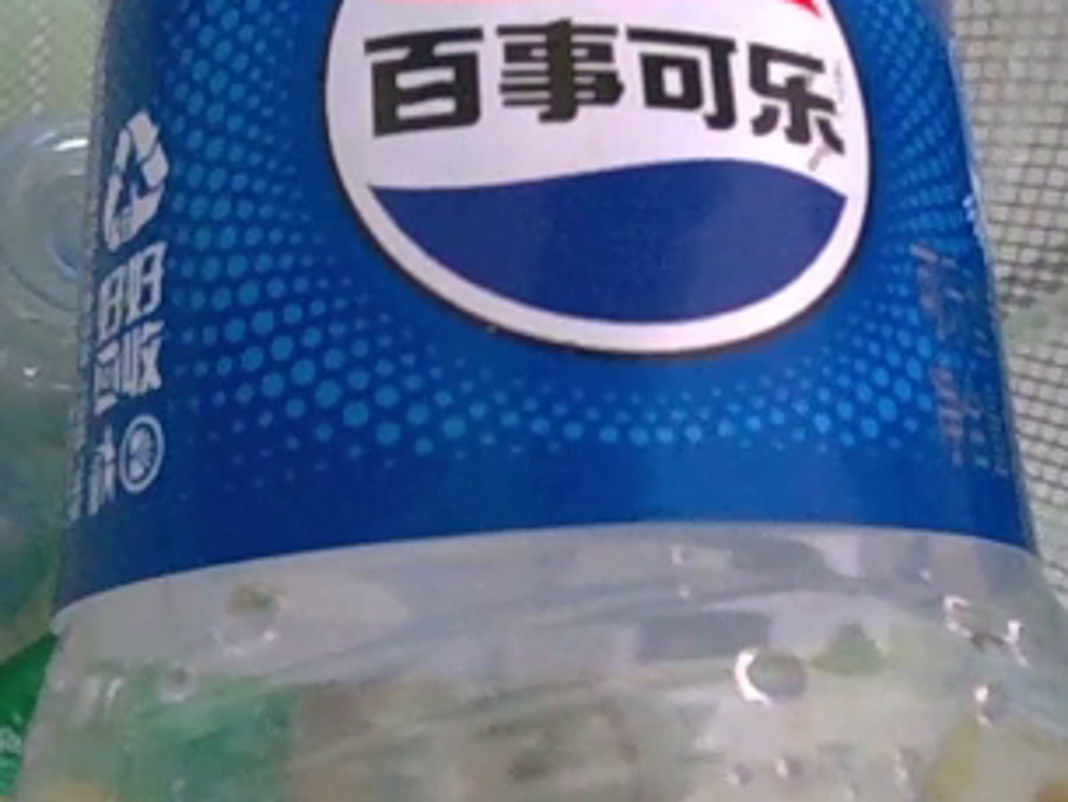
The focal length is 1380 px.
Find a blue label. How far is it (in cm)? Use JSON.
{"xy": [534, 169], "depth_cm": 6.2}
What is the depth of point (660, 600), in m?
0.057
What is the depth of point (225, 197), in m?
0.065
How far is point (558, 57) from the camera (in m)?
0.064
